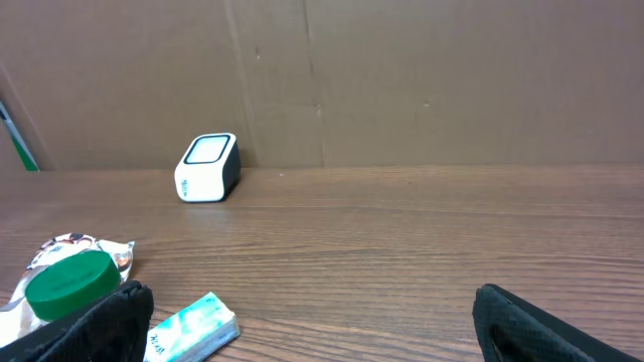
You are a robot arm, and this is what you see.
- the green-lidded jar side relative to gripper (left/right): left
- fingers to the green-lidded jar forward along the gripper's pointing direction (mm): 148
